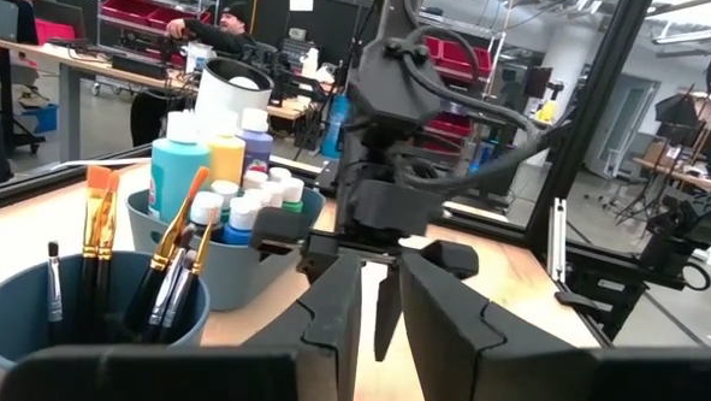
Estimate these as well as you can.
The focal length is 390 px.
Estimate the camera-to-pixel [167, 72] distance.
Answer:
80.1 inches.
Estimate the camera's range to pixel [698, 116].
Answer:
147.0 inches.
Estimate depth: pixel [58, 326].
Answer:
7.0 inches.
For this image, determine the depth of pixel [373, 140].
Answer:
12.4 inches.
